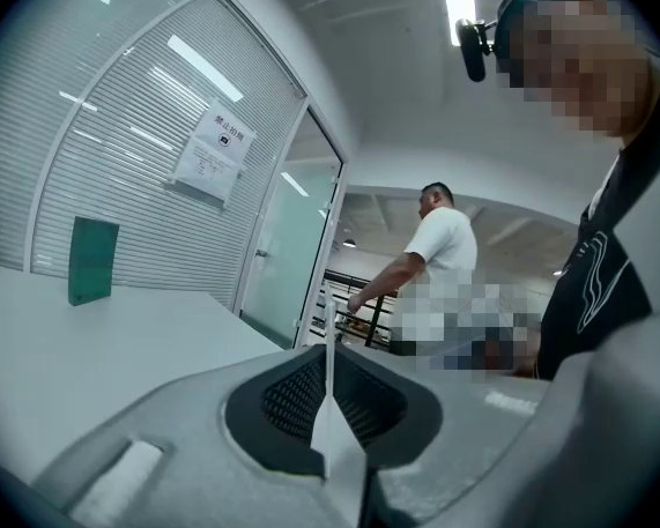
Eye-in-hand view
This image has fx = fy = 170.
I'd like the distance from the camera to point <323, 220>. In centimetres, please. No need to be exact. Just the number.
198

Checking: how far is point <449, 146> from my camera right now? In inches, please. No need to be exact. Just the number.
64

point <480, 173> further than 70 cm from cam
yes

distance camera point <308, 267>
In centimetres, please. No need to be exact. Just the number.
197

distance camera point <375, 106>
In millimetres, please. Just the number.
2045

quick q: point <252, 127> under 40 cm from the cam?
no

